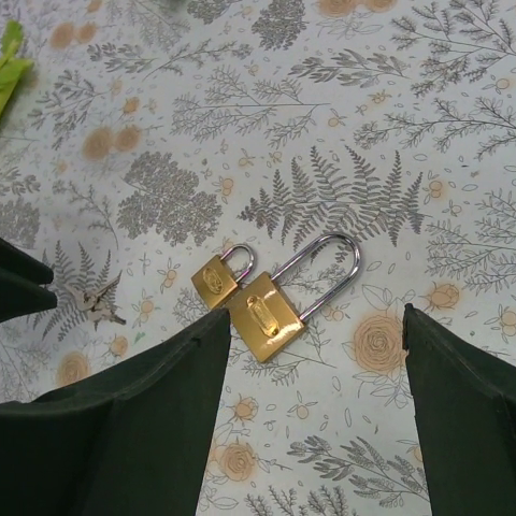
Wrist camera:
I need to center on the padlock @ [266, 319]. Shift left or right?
left
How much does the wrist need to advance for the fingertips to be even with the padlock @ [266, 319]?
3.6 in
